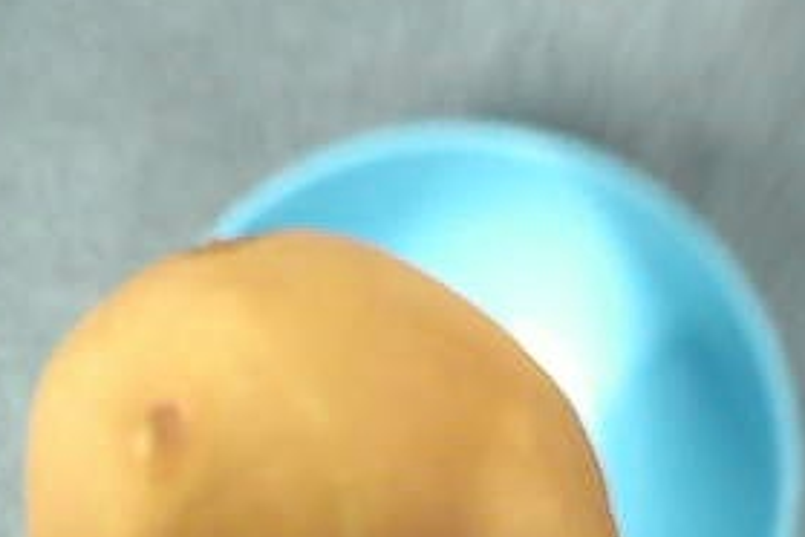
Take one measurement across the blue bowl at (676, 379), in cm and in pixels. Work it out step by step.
Real size ≈ 10.2 cm
Opposite edges: (358, 135), (793, 536)
Size in pixels = sqrt((793 - 358)^2 + (536 - 135)^2) = 592 px
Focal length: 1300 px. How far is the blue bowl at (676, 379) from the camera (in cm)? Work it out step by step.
Distance = focal length * real size / size in pixels = 1300 * 10.2 / 592 = 22.4 cm
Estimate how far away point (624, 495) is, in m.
0.27
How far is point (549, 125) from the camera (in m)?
0.28
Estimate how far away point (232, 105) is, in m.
0.30
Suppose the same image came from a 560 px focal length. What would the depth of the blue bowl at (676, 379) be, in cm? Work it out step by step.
Distance = focal length * real size / size in pixels = 560 * 10.2 / 592 = 9.6 cm
